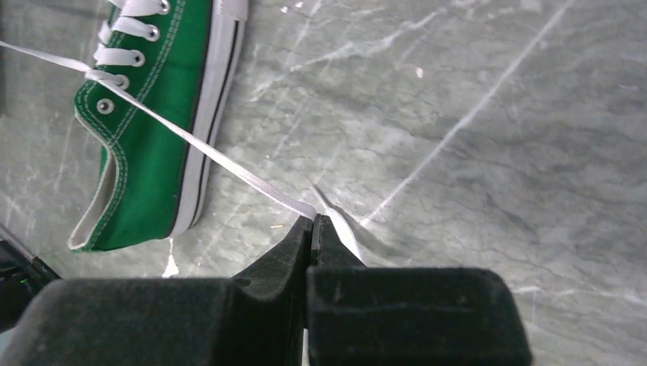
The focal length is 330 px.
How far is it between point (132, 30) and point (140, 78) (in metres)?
0.027

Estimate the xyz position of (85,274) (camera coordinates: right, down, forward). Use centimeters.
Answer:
(-28.5, 10.8, 38.1)

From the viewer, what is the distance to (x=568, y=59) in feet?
0.465

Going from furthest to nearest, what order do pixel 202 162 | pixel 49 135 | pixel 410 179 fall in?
1. pixel 49 135
2. pixel 202 162
3. pixel 410 179

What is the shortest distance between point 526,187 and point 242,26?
7.53 inches

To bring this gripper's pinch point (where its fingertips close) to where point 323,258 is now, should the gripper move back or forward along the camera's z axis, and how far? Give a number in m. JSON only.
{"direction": "back", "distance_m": 0.058}

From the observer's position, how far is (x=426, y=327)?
30 millimetres

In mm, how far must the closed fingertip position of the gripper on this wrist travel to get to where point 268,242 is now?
102

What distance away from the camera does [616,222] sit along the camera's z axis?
14.4 cm

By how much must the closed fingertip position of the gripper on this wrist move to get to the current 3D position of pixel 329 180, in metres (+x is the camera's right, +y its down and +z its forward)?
(0.006, -0.019, 0.059)

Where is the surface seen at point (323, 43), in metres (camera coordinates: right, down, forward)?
(-0.004, -0.081, 0.193)

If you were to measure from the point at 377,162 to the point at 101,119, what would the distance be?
0.563ft

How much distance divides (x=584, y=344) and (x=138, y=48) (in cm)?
28.9

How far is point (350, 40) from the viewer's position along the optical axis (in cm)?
18.5

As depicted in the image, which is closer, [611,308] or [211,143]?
[611,308]

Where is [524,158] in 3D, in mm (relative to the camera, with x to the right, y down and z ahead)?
(93, -11, 156)

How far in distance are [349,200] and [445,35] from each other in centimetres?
10.4

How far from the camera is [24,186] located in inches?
16.26

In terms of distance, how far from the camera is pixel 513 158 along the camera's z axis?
0.520ft

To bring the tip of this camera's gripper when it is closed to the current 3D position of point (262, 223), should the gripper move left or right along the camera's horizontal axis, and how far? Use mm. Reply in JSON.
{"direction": "left", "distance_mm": 43}

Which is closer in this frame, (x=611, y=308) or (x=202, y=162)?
(x=611, y=308)

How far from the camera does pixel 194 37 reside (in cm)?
20.0

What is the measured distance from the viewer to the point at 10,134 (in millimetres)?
405

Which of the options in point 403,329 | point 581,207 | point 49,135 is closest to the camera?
point 403,329

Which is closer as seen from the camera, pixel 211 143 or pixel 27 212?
pixel 211 143

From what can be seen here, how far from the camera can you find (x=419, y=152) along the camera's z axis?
17.9cm
